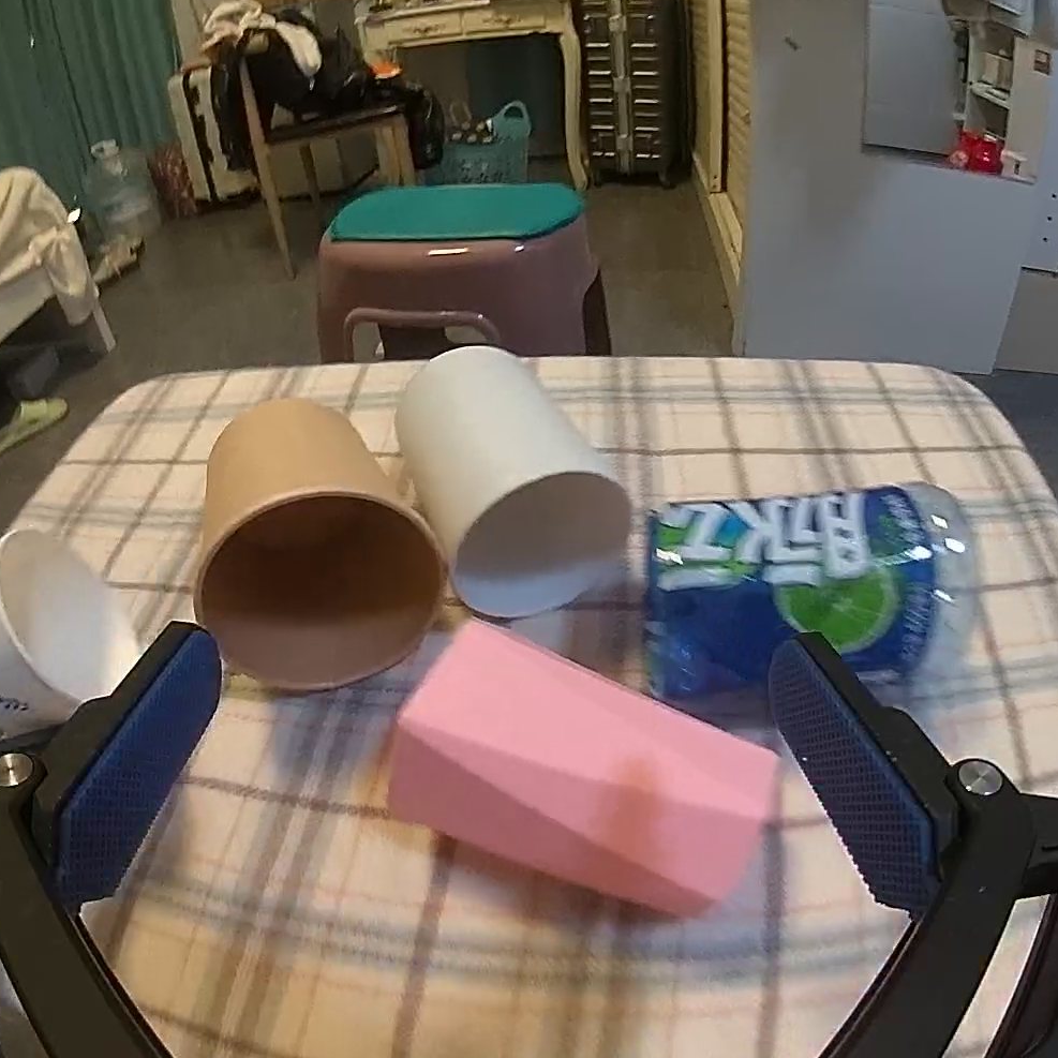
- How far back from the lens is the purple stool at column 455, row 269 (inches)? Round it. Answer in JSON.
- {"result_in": 27}
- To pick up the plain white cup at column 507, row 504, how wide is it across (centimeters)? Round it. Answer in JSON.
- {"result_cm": 6}
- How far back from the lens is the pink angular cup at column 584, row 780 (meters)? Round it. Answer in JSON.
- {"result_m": 0.14}
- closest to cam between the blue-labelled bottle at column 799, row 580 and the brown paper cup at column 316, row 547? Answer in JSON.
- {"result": "blue-labelled bottle"}
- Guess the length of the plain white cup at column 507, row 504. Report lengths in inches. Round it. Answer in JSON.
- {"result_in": 5}
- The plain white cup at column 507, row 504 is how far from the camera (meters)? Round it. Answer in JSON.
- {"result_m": 0.22}
